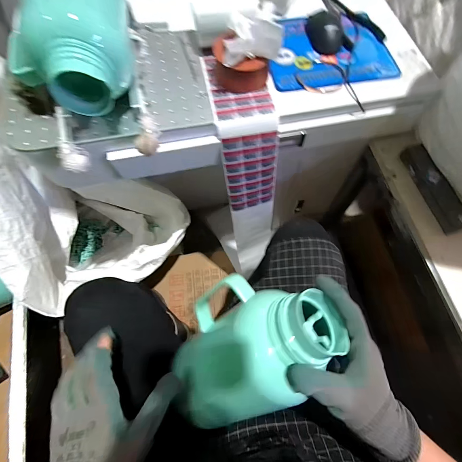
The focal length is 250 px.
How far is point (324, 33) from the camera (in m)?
0.483
